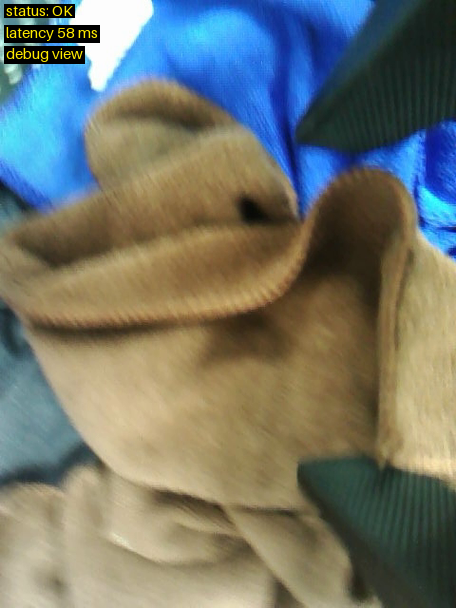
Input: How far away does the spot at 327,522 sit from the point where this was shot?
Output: The distance between the lens and the spot at 327,522 is 10 cm.
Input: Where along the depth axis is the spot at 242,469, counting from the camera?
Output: The photo places the spot at 242,469 at a depth of 12 cm.
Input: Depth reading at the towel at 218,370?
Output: Seen from the camera, the towel at 218,370 lies at a depth of 13 cm.
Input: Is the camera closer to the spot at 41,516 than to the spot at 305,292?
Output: no
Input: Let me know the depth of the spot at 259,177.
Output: The distance between the camera and the spot at 259,177 comes out to 12 cm.
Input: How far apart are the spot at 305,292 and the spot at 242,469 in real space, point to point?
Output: The distance of the spot at 305,292 from the spot at 242,469 is about 5 cm.
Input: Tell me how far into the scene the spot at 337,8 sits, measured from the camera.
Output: The spot at 337,8 sits 15 cm from the camera.
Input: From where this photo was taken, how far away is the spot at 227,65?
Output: The spot at 227,65 appears at a camera distance of 14 cm.
